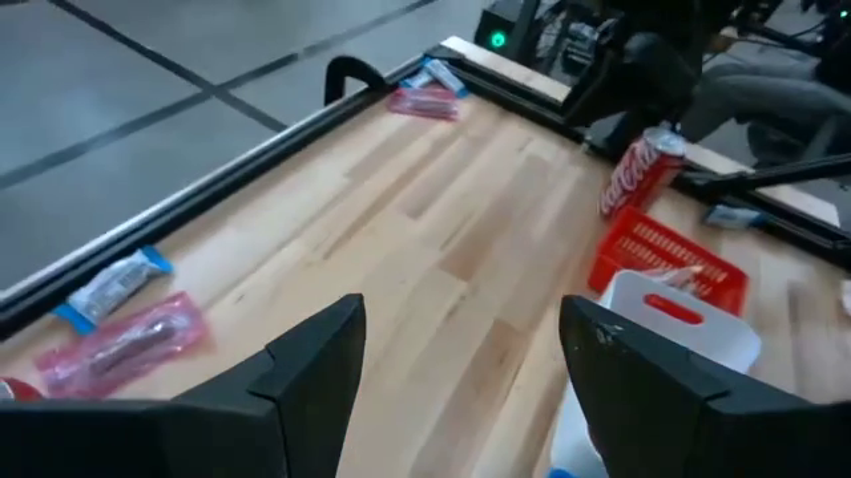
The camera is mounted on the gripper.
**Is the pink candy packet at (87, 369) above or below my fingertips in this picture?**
In the picture, the pink candy packet at (87, 369) is below the fingertips.

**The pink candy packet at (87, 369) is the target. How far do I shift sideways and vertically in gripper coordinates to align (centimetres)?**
In the tool frame, pointing the fingers straight at the pink candy packet at (87, 369) calls for a shift of 27.3 cm to the left and 14.8 cm down.

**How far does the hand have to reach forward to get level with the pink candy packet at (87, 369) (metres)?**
The pink candy packet at (87, 369) is 0.177 m ahead.

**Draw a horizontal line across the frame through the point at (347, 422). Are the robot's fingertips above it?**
Yes.

